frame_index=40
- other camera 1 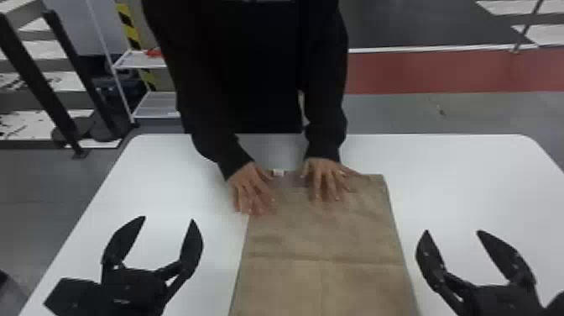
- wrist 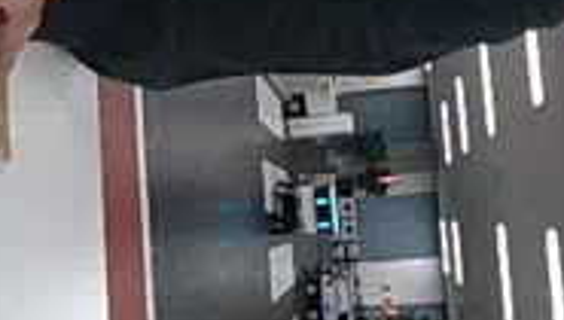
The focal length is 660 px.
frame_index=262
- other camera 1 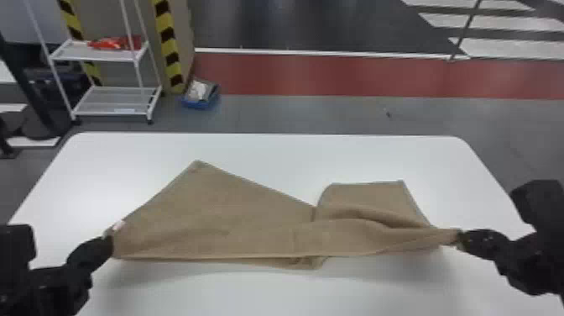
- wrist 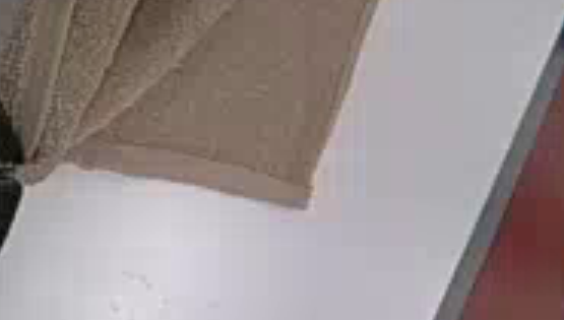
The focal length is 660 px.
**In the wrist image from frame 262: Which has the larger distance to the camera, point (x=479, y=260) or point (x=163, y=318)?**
Point (x=479, y=260).

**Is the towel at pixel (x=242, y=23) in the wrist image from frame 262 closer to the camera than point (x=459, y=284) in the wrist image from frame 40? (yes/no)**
Yes.

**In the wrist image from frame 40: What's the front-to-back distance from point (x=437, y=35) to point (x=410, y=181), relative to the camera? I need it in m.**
8.08 m.

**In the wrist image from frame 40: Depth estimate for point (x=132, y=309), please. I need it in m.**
2.84 m.

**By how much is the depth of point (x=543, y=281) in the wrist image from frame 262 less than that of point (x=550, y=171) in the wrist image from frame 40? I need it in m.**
3.70 m.

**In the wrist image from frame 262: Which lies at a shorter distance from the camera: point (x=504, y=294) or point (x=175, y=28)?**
Point (x=175, y=28).

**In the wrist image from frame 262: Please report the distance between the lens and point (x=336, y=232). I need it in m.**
0.43 m.

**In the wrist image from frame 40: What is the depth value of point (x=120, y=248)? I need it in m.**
2.78 m.

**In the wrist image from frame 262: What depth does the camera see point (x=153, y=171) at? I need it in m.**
0.32 m.

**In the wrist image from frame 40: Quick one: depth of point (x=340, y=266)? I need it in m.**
8.92 m.

